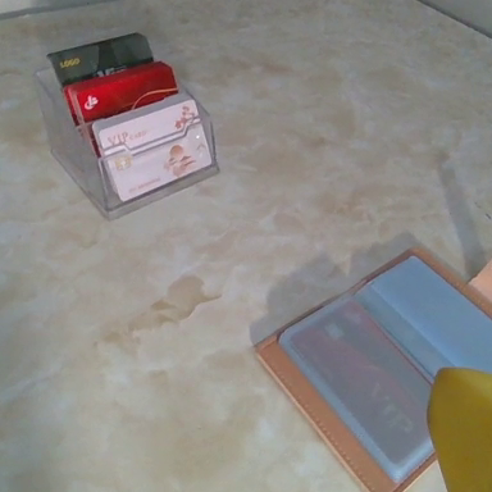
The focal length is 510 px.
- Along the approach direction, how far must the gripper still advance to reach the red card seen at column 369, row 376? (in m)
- ~0.150 m
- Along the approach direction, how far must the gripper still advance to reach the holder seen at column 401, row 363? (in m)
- ~0.158 m
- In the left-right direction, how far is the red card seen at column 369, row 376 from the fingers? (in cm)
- Right by 9.2 cm
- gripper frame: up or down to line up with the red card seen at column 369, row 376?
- Down
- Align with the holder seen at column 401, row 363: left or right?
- Right
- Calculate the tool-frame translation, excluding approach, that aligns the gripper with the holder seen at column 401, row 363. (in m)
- Right by 0.114 m; down by 0.142 m
